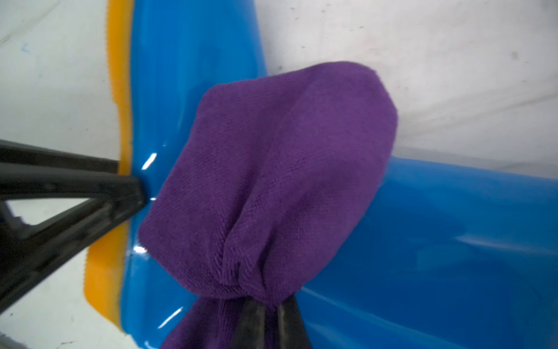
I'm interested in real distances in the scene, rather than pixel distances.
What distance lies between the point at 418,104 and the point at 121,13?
16.9 cm

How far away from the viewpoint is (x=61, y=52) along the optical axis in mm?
223

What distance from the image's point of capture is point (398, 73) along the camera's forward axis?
0.13 meters

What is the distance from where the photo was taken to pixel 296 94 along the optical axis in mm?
91

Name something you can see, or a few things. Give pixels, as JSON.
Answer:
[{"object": "cloth", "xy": [271, 181]}]

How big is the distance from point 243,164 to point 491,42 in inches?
6.58

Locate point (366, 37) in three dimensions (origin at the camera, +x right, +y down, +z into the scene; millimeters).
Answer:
(66, -90, 138)

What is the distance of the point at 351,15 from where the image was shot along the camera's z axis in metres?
0.14

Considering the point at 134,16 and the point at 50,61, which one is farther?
the point at 50,61

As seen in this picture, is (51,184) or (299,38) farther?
(299,38)

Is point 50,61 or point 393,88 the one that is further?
point 50,61

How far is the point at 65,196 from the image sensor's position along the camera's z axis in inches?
3.19

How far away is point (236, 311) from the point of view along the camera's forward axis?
80mm

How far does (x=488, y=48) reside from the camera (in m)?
0.12

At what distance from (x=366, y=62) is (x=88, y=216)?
0.592ft

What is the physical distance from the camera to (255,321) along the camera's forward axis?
0.215 ft

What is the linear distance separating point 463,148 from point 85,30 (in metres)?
0.36

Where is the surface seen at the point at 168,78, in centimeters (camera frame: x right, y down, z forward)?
(-5.2, -4.4, 9.7)
